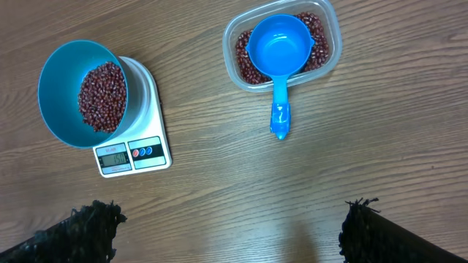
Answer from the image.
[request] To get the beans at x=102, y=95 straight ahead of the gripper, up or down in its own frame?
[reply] In the gripper frame, the vertical direction toward the beans at x=102, y=95 is down.
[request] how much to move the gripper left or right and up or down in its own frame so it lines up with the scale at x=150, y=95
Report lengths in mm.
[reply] It's 149 mm left and 48 mm down in the gripper's frame.
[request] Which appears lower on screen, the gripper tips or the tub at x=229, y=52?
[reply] The gripper tips are lower in the picture.
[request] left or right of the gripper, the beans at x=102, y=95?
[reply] Left!
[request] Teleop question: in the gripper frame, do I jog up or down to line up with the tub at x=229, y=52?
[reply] In the tool frame, pointing straight at the tub at x=229, y=52 requires the gripper to move up.
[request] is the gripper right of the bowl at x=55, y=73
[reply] yes
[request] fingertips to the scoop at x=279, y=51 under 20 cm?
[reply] no
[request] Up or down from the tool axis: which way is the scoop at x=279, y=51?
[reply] In the gripper's frame, pointing straight at the scoop at x=279, y=51 requires the gripper to move up.
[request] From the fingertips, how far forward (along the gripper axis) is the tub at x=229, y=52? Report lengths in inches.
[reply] 11.5 in from the fingertips.
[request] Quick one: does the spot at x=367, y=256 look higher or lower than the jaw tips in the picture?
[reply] The spot at x=367, y=256 is lower in the picture.
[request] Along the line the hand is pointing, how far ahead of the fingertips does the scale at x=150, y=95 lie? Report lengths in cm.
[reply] Looks like 33.9 cm.
